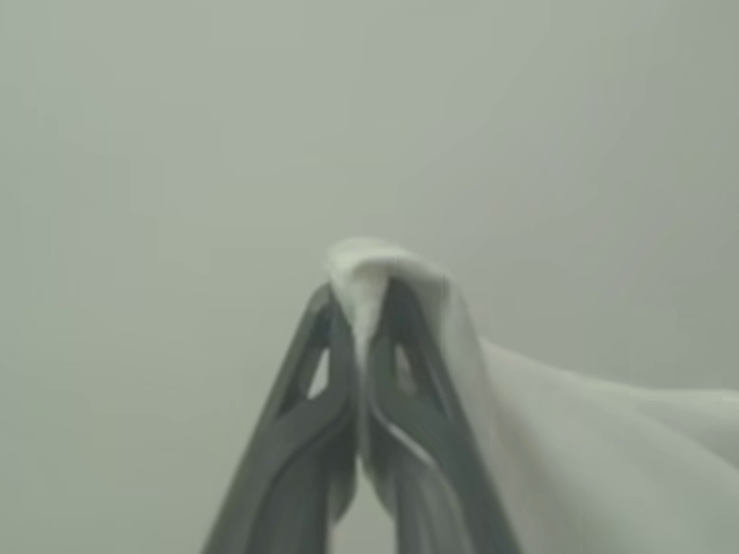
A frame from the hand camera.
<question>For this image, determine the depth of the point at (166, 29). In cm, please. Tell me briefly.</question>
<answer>Depth: 60.5 cm.</answer>
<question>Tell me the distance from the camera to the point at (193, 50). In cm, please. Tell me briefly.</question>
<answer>I'd estimate 60.5 cm.</answer>
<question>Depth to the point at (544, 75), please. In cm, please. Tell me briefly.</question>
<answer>Estimated at 61.6 cm.</answer>
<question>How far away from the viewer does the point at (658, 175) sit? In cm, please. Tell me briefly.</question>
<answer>The camera is 61.7 cm from the point at (658, 175).</answer>
